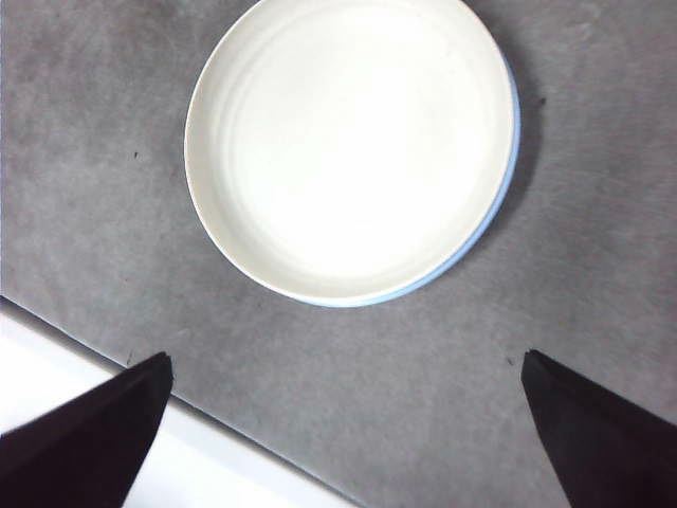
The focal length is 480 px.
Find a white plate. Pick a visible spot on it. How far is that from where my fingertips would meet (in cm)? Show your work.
Where the fingertips would meet: pixel (350, 367), depth ≈ 12.3 cm
White plate: pixel (353, 124), depth ≈ 30.9 cm
Ahead = object depth − fingertip depth = 30.9 − 12.3 = 18.6 cm
Right of the fingertips ≈ 0.3 cm
Down from the fingertips ≈ -11.3 cm
Distance = √(ahead² + right² + down²) = √(18.6² + 0.3² + (-11.3)²) = 21.8 cm
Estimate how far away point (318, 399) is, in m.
0.298
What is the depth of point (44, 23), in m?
0.439
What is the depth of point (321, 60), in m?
0.316
